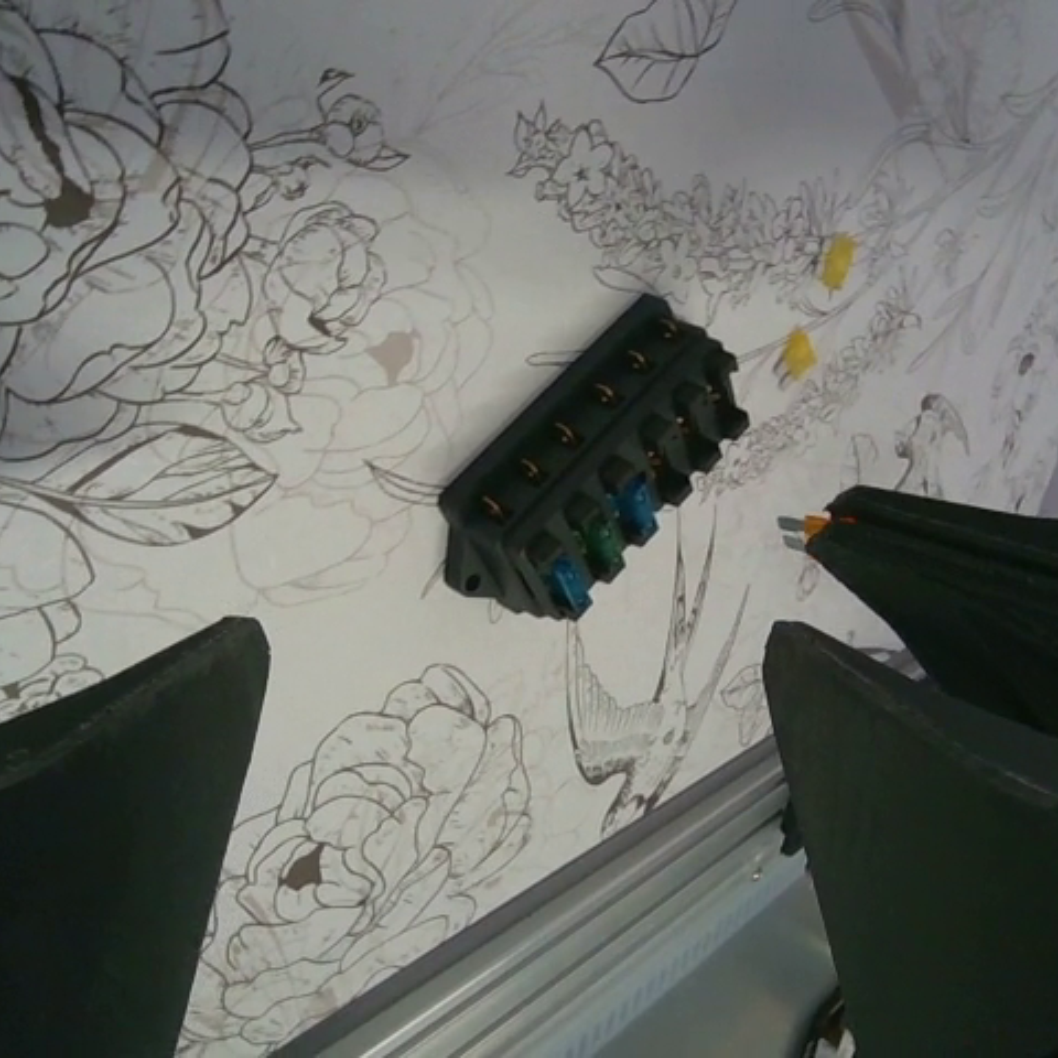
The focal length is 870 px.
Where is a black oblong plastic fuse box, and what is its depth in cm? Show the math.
Pixel: (569, 486)
Opposite edges: (469, 594), (720, 343)
Size in pixels = sqrt((720 - 469)^2 + (594 - 343)^2) = 355 px
Real size: about 10.3 cm
Distance = focal length * real size / size in pixels = 870 * 10.3 / 355 = 25.2 cm
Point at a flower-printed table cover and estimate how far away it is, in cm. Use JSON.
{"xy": [192, 276], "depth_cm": 16.8}
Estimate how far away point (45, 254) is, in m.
0.15
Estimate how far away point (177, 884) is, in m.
0.11
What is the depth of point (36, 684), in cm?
17.7
